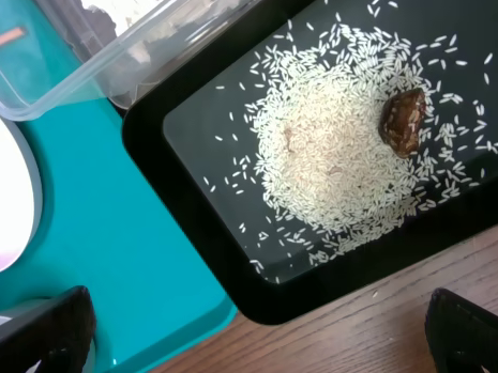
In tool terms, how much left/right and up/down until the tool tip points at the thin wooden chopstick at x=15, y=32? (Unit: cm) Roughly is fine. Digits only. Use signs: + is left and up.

15, 7

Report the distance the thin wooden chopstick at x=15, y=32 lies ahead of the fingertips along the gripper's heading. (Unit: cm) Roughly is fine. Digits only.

16

